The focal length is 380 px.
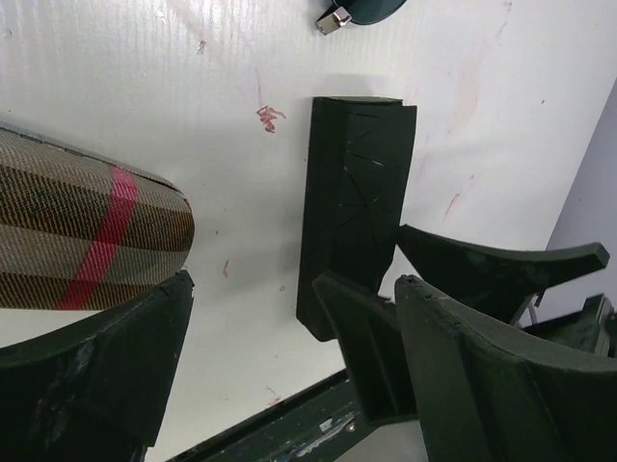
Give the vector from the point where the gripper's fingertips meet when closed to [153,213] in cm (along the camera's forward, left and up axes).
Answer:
(0.1, 5.6, 2.8)

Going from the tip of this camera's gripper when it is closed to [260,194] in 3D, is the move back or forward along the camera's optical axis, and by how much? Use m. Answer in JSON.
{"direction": "forward", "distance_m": 0.073}

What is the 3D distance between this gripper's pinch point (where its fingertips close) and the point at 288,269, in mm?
113

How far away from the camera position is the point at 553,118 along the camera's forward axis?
439 mm

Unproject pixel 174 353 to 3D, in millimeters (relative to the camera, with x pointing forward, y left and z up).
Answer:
(130, 47, -41)

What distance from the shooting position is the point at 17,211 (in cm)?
11.8

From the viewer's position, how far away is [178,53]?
0.540 ft

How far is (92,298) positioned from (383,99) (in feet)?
0.61

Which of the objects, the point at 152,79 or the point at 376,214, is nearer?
the point at 152,79

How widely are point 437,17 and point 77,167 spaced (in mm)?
243

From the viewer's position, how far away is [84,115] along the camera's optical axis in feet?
0.50

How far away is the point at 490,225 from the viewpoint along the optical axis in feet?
1.46

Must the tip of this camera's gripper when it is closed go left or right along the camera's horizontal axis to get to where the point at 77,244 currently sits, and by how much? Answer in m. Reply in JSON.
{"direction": "left", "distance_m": 0.077}

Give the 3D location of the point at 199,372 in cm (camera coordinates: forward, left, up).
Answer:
(24.8, 7.4, -9.1)

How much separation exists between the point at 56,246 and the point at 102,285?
2.6 centimetres

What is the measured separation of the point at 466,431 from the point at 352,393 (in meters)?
0.34

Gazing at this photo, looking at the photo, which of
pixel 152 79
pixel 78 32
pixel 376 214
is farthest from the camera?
pixel 376 214

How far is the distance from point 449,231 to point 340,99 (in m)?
0.23

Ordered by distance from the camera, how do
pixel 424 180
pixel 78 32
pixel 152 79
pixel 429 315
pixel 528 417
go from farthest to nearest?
pixel 424 180, pixel 152 79, pixel 78 32, pixel 429 315, pixel 528 417

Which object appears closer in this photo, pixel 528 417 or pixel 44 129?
pixel 528 417

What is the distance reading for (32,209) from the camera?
0.12 m

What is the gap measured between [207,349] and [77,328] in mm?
163

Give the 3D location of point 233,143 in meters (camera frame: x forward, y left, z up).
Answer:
(0.198, 0.041, 0.048)

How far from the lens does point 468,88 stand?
0.31m

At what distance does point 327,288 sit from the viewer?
8.04 inches

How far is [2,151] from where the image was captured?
4.49 inches
